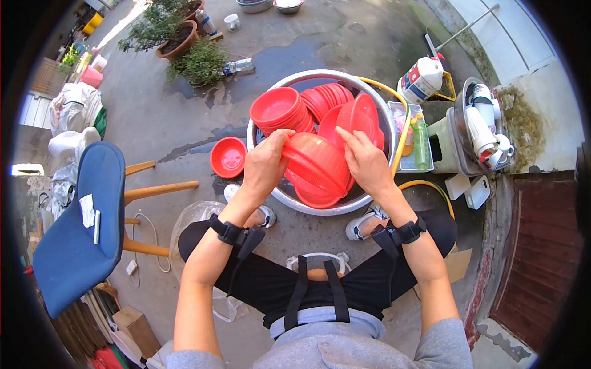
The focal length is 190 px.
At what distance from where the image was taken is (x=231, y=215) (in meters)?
0.310

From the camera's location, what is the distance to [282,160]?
329 millimetres

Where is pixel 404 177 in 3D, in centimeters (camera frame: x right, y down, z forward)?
(45.8, -5.8, 74.2)

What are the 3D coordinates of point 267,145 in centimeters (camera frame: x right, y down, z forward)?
(-5.5, -7.4, 30.5)

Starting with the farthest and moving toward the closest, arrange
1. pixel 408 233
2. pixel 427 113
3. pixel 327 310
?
pixel 427 113
pixel 327 310
pixel 408 233

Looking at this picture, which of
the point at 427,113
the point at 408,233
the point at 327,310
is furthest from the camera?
the point at 427,113

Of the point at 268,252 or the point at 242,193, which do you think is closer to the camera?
the point at 242,193

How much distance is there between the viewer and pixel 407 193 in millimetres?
772

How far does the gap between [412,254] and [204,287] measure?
382mm

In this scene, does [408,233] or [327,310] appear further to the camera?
[327,310]

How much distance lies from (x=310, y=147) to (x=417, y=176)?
663mm

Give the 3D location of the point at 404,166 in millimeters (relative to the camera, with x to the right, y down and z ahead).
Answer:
(430, -100, 696)

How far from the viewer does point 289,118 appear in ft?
1.801

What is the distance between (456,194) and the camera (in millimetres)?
721

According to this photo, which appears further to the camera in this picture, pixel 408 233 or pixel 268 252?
pixel 268 252

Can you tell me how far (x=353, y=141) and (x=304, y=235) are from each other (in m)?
0.558

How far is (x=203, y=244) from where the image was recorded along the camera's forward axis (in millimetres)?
295

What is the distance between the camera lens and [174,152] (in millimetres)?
807

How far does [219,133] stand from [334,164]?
0.681m

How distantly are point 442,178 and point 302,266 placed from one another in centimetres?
77.6

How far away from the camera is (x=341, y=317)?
35.9cm

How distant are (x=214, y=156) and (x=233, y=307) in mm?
733

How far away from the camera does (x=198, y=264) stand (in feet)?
0.911
